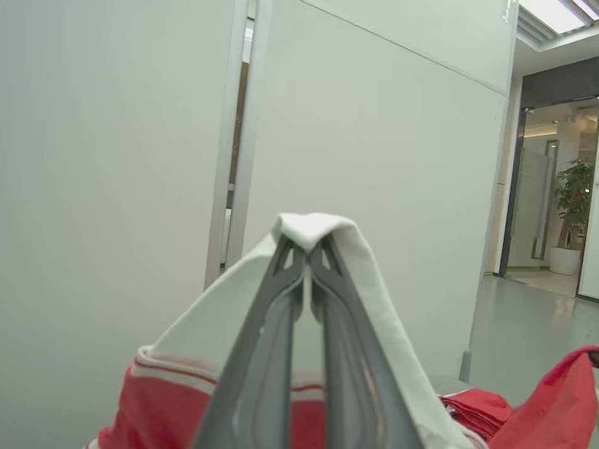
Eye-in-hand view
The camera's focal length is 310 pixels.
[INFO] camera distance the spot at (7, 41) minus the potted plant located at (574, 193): -3.022 metres
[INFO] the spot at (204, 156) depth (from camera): 0.673 metres
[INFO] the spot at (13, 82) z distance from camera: 0.499 metres
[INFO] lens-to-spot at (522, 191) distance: 3.840 metres
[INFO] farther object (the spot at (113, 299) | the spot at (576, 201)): the spot at (576, 201)
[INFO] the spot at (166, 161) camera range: 0.636 metres
